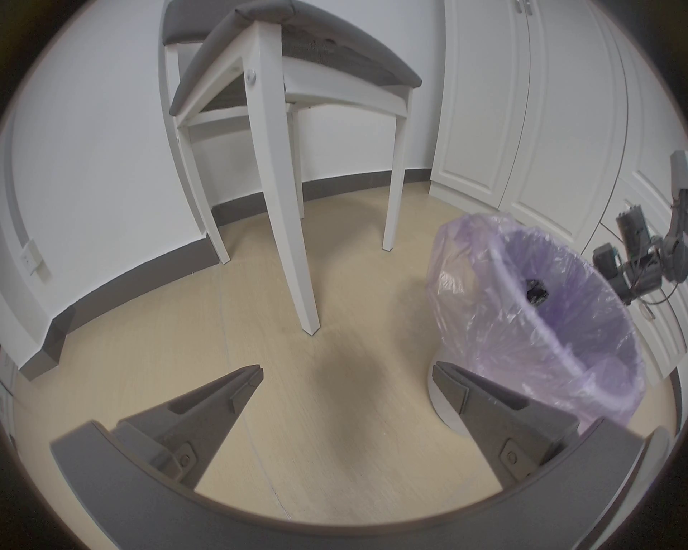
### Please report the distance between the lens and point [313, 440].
20.8 cm

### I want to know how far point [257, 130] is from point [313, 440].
37.0 cm

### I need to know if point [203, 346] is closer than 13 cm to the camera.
no

